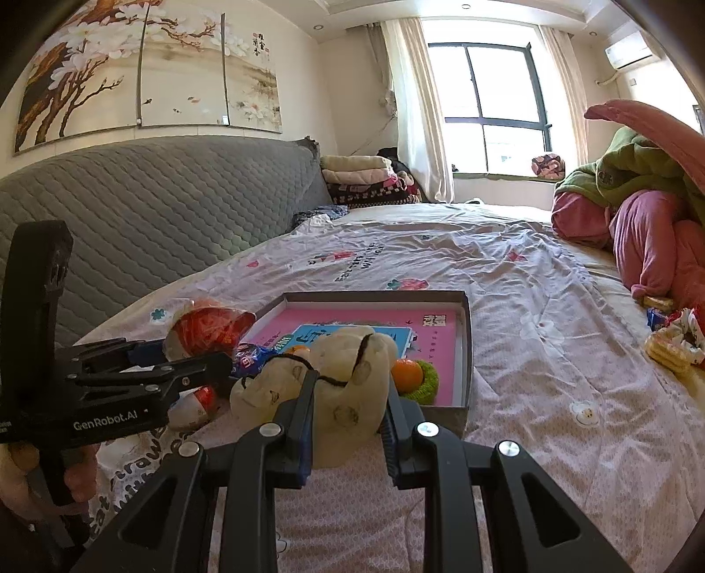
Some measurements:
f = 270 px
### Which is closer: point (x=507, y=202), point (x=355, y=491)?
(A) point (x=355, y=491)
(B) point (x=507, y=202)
A

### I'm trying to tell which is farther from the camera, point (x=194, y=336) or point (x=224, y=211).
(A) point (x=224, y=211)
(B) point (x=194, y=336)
A

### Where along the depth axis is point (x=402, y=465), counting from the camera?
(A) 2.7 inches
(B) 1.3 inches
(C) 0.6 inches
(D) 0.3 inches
A

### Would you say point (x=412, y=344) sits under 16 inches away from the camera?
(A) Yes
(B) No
A

